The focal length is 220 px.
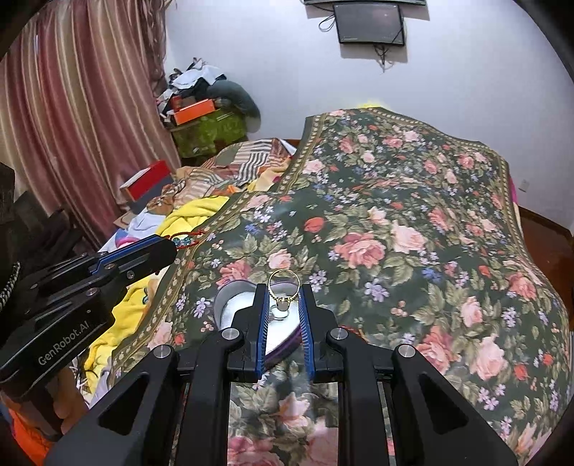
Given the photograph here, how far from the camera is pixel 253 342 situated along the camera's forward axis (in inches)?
2.94

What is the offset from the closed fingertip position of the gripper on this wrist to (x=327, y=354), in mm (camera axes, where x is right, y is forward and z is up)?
(16, -59, -6)

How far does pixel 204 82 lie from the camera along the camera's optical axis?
1174mm

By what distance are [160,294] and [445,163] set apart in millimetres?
755

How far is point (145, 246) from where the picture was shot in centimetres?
11.8

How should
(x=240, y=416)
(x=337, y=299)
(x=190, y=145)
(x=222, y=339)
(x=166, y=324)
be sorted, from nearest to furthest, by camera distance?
1. (x=222, y=339)
2. (x=240, y=416)
3. (x=337, y=299)
4. (x=166, y=324)
5. (x=190, y=145)

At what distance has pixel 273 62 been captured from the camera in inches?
46.63

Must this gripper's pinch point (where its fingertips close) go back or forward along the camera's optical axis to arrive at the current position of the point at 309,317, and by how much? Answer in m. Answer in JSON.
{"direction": "back", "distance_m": 0.039}

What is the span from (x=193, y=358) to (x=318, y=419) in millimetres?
158

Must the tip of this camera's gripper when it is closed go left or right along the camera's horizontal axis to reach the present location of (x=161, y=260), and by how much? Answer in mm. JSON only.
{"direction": "left", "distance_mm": 75}

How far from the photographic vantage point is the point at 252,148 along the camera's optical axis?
3.414 feet

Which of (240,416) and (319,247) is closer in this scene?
(240,416)

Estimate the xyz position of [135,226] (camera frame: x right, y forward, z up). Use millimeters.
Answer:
(-542, 706, 39)

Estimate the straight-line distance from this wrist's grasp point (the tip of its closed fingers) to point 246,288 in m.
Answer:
0.124

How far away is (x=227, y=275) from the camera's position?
285 mm

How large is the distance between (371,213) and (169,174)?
44.05 inches

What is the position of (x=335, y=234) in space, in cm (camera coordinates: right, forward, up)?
(7.2, 28.1, 0.3)

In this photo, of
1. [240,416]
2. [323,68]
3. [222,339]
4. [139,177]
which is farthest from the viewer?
[323,68]

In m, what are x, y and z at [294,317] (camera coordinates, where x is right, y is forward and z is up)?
(0.014, 0.209, -0.079)

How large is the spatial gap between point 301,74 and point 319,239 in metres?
1.415

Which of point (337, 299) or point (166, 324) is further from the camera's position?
point (166, 324)

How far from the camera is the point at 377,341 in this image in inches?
7.82

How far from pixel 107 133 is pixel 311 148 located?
1571 mm

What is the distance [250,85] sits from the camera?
4.518 ft

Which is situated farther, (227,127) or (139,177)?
(227,127)

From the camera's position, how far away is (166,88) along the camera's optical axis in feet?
4.865

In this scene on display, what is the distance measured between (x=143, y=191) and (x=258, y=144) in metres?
0.641
